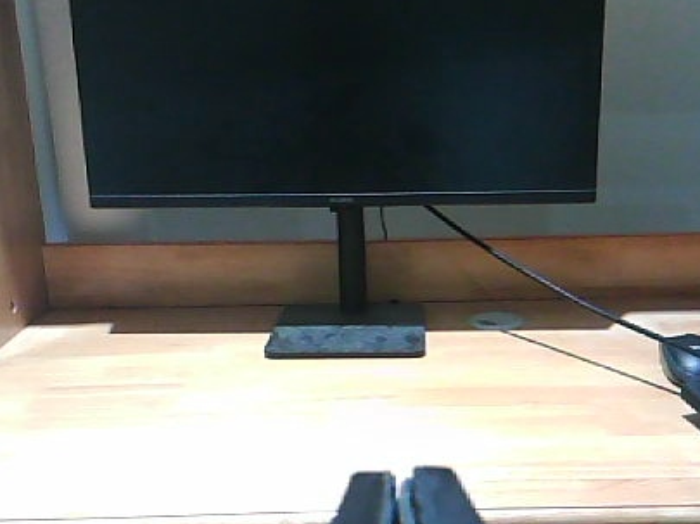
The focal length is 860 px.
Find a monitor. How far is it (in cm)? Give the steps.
Pixel: (339, 70)
Edge pixels: (83, 144), (597, 144)
Span in the image = 597 - 83 = 514 px
Physical span ≈ 53.0 cm
Depth = focal length × physical span / span in the image = 860 × 53.0 / 514 = 88.7 cm
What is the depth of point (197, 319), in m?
1.043
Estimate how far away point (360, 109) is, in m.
0.890
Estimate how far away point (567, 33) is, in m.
0.867
